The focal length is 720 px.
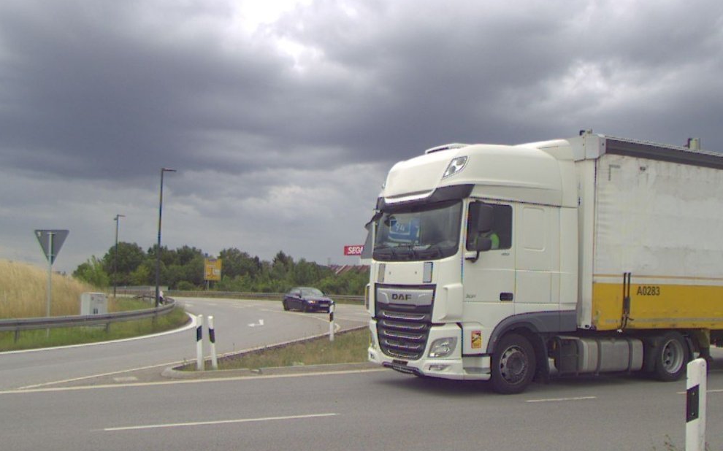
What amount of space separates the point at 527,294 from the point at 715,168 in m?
5.13

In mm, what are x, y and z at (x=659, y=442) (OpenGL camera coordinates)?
(3015, -2113, -7286)

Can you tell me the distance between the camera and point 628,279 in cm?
1266

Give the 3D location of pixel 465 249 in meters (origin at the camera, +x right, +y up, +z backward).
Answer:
(1.60, -0.38, -11.21)

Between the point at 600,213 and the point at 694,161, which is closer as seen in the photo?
the point at 600,213

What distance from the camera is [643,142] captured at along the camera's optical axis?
12.8 m

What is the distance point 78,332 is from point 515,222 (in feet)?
46.2

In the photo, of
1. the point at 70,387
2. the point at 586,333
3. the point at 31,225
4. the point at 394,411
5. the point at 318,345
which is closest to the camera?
the point at 394,411

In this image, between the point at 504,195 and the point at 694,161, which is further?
the point at 694,161

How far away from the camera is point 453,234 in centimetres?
1364

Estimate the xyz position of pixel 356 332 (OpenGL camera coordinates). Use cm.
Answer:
(-14, -312, -2158)

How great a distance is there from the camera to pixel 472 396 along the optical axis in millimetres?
10312

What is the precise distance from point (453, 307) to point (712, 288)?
575 centimetres

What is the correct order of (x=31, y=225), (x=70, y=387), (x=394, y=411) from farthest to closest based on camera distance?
(x=31, y=225) > (x=70, y=387) > (x=394, y=411)

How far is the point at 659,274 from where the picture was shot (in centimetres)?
1314

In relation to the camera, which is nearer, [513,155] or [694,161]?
[513,155]

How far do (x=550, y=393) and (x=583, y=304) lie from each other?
2078 mm

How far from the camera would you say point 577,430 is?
25.6 feet

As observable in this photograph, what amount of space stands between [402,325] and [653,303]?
178 inches

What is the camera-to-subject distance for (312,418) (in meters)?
8.19

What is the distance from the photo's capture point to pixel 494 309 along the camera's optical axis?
11193 millimetres

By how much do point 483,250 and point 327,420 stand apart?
4.21 metres

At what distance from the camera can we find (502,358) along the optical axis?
11.3 meters
